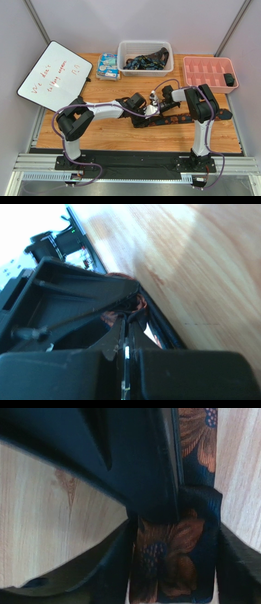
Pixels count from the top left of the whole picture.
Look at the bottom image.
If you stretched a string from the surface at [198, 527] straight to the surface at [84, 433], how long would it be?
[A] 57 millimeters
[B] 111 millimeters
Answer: A
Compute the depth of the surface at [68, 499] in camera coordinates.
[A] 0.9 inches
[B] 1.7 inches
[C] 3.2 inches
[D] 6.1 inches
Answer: D
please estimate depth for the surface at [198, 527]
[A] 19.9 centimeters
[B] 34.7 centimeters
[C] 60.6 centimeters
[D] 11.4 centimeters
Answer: D
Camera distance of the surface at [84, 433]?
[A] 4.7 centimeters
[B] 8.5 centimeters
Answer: B
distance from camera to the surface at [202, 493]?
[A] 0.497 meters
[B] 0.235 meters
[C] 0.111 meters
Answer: C
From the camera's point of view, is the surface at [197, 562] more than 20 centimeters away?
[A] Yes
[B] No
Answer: B
